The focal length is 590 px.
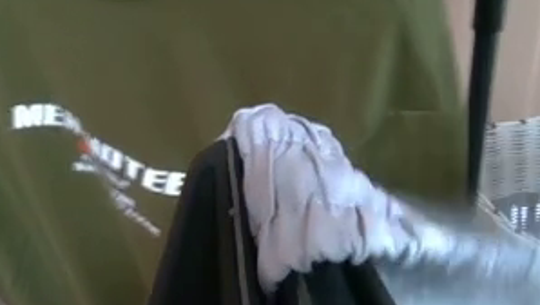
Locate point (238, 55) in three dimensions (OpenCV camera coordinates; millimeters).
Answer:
(-15, -43, 263)

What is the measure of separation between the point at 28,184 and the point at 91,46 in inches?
6.31

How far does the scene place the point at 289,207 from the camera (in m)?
0.101

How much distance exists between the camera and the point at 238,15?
251 millimetres

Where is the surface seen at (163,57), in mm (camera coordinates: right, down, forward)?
(-52, -46, 284)

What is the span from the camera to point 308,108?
261mm

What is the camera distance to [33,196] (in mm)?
422

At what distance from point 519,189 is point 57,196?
27.72 inches

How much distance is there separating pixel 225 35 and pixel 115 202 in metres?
0.174

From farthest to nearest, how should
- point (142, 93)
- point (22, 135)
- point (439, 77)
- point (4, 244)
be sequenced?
point (4, 244) → point (22, 135) → point (142, 93) → point (439, 77)

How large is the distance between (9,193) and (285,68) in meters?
0.283

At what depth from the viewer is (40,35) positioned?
0.318m

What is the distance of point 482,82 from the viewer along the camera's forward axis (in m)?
0.536

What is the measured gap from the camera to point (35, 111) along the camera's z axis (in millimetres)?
363

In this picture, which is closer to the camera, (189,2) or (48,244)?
(189,2)

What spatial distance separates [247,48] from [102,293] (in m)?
0.293

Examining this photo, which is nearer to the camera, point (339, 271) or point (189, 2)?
point (339, 271)

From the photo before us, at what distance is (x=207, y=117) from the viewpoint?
294 mm

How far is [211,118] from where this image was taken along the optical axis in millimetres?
294

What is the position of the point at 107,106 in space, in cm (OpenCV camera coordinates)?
(-9.2, -2.6, 32.7)

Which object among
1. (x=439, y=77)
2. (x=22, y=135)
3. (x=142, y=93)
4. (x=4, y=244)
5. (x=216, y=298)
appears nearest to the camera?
(x=216, y=298)

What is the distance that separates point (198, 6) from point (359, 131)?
3.43 inches

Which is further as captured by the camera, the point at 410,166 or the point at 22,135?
the point at 22,135
